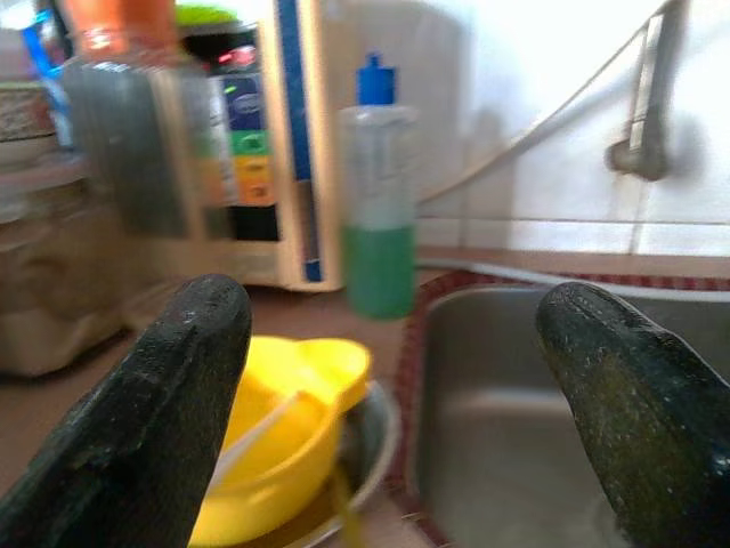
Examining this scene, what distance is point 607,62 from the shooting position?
416mm

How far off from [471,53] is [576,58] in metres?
0.104

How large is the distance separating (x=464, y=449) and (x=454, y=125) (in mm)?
341

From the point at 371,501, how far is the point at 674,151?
46.9 centimetres

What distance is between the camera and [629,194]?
0.495 meters

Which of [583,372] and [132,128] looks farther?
[132,128]

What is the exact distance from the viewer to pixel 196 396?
0.070 meters

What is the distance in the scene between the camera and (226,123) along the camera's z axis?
1.167 feet

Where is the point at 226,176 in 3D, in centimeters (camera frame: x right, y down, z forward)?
(-11.9, -8.3, 37.4)

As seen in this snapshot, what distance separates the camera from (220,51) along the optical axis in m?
0.336

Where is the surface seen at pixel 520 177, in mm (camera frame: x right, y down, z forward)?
(168, -111, 508)

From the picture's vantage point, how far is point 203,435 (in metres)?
0.074

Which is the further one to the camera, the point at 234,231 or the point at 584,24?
the point at 584,24

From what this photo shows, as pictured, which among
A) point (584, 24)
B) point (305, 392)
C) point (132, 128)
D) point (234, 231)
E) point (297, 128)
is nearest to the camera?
point (305, 392)

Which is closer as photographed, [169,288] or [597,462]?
[597,462]

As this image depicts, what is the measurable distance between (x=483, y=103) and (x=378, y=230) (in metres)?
0.228

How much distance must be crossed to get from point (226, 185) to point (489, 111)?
0.954ft

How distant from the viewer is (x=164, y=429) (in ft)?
0.201

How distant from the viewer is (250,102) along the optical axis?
0.346m

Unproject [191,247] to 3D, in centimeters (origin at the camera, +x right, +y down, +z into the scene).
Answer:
(-13.8, -2.3, 35.0)

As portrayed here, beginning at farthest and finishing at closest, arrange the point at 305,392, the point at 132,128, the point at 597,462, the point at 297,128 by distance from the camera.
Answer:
the point at 297,128
the point at 132,128
the point at 305,392
the point at 597,462

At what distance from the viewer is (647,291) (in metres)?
0.439

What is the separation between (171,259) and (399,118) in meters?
0.204
